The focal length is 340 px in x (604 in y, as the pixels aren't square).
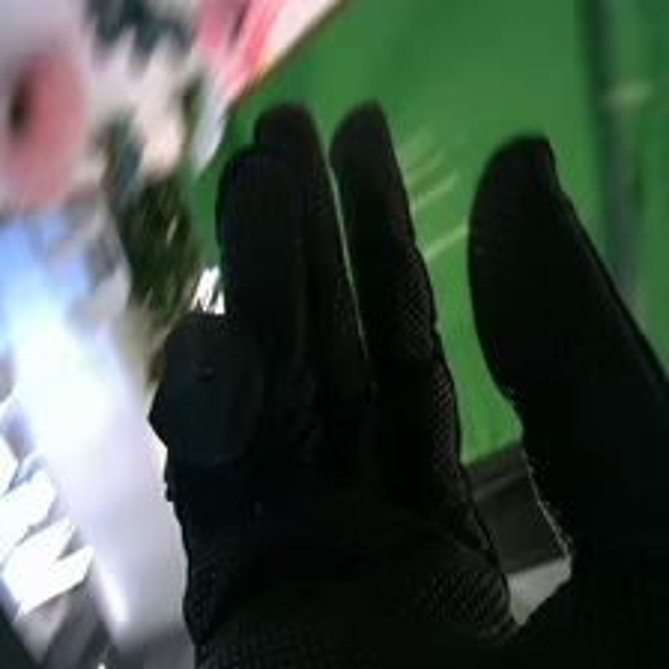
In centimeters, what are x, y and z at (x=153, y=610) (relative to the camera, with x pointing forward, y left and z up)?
(300.2, 165.1, -140.9)

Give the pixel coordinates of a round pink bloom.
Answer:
(58, 138)

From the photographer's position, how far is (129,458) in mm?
2716

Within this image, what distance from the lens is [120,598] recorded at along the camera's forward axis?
3.00 m

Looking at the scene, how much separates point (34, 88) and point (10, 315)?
334.7 cm

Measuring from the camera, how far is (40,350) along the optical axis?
2579mm

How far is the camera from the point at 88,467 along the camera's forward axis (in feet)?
9.01

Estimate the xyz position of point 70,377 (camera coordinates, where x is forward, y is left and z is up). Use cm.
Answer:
(260.8, 208.8, -20.2)

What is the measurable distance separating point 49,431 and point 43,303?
61.7 cm

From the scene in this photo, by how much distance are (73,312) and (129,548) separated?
120.6cm

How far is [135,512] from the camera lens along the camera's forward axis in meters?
2.81

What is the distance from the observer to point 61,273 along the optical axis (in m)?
2.47

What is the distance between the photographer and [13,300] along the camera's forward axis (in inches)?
99.20

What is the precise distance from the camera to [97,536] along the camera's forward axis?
287.2 cm
